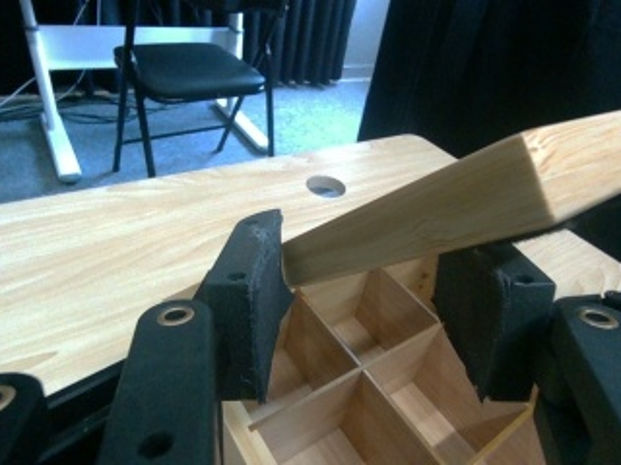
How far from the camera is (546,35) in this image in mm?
1217

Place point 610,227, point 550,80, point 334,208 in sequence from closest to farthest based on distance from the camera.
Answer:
point 334,208, point 610,227, point 550,80

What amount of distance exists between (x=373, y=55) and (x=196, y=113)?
1287 millimetres

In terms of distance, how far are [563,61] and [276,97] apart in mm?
1404

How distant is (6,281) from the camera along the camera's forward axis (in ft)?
1.102

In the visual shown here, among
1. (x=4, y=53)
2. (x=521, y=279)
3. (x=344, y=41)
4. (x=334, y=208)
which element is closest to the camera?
(x=521, y=279)

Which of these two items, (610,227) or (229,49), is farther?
(229,49)

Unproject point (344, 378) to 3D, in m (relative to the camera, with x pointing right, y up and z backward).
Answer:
(0.019, -0.080, -0.228)

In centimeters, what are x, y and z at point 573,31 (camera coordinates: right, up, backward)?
(73.6, 56.2, -114.7)

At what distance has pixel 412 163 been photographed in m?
0.601

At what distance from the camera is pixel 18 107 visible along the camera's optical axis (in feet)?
5.611

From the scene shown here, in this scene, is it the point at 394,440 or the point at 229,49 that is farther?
the point at 229,49

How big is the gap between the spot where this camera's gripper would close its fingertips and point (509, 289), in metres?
0.046

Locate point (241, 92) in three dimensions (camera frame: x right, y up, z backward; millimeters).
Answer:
(-201, 413, -1242)

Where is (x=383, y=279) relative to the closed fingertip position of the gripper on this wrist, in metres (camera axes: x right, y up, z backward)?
(0.040, -0.027, -0.191)

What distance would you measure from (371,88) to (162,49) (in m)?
0.718

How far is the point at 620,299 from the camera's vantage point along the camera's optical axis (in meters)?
0.344

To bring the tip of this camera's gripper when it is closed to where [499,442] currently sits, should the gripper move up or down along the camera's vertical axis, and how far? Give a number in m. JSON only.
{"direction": "down", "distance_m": 0.101}

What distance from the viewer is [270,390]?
29.0 cm

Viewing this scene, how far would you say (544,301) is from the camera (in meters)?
0.072

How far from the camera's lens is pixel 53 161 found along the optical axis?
4.930ft

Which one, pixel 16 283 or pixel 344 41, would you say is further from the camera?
pixel 344 41

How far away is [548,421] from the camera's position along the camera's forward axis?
67mm

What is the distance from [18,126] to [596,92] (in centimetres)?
198.4

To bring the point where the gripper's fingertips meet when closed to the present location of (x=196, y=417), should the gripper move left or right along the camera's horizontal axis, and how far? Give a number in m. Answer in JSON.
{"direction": "left", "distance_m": 0.027}

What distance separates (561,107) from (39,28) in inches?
66.53

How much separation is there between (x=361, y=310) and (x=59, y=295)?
23.8cm
